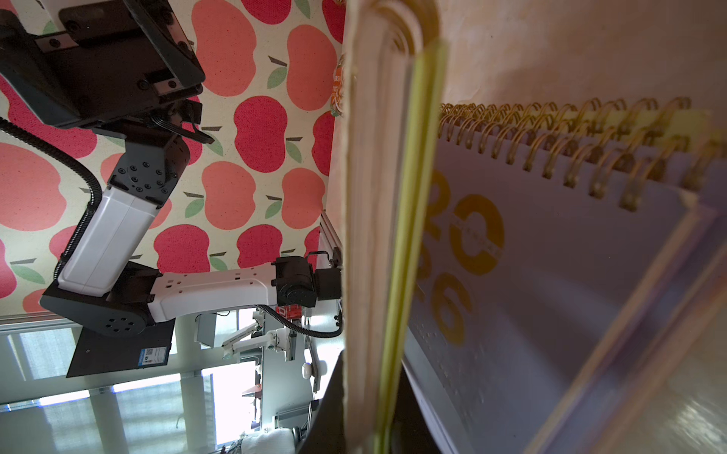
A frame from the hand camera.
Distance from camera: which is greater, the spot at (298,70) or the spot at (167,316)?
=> spot at (298,70)
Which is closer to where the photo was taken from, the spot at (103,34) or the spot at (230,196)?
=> spot at (103,34)
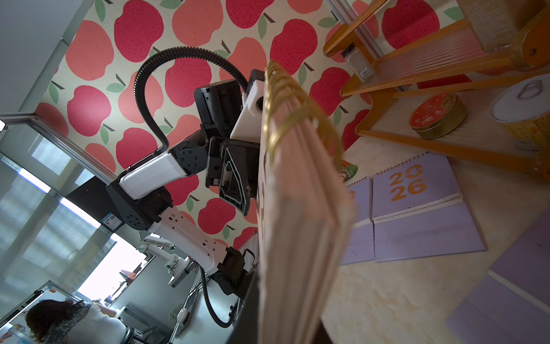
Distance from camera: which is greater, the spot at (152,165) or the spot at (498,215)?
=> spot at (152,165)
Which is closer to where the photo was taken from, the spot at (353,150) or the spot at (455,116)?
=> spot at (455,116)
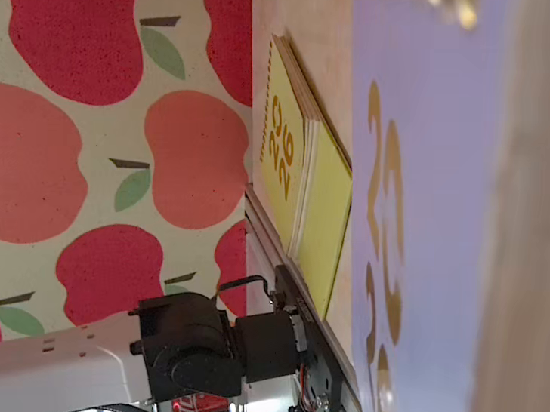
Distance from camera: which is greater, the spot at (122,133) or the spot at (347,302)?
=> spot at (122,133)
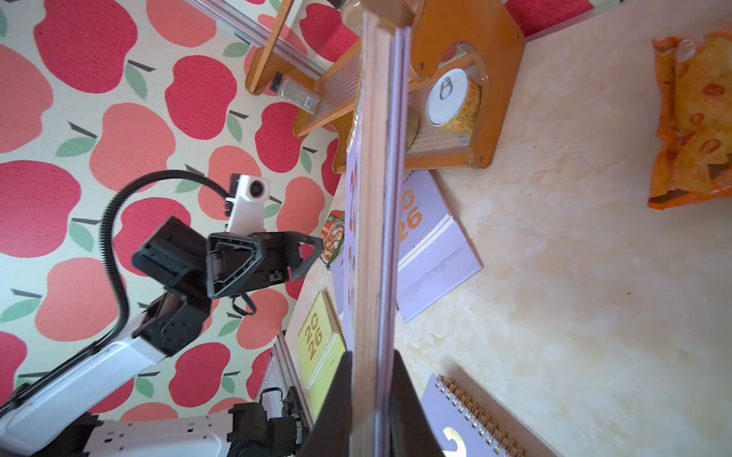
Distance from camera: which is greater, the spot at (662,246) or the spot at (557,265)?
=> spot at (557,265)
